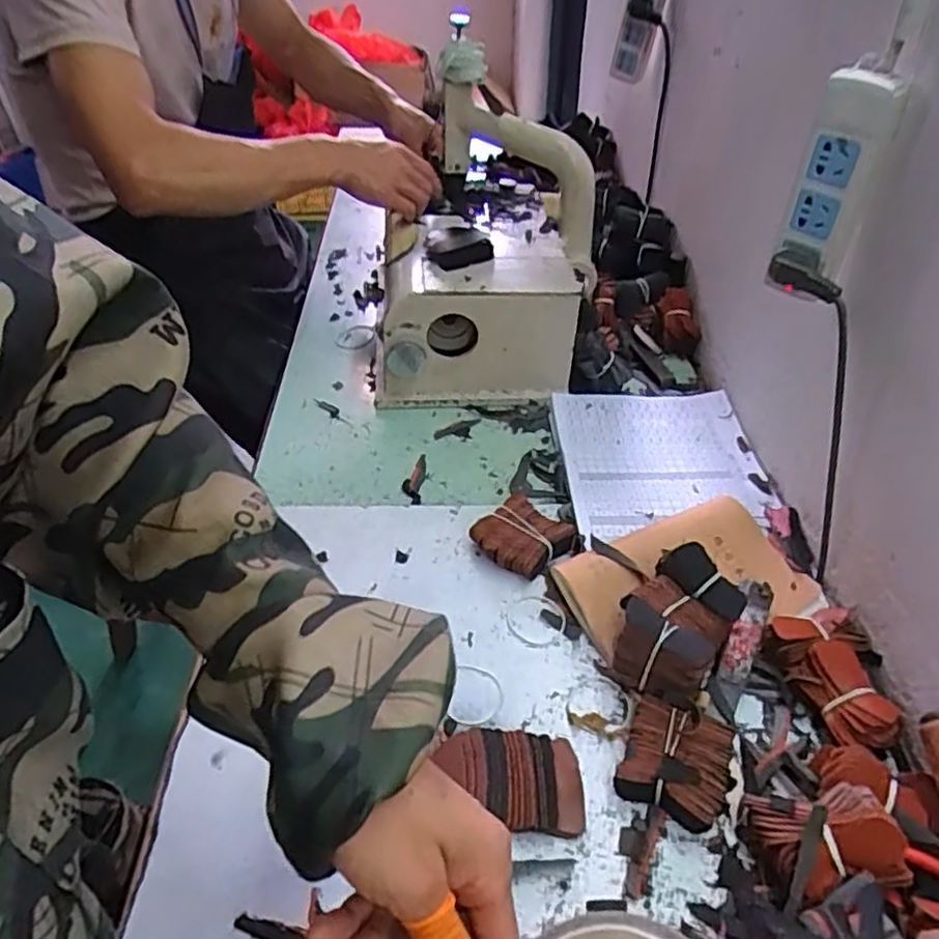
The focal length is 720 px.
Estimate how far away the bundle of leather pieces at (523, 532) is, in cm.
67.6
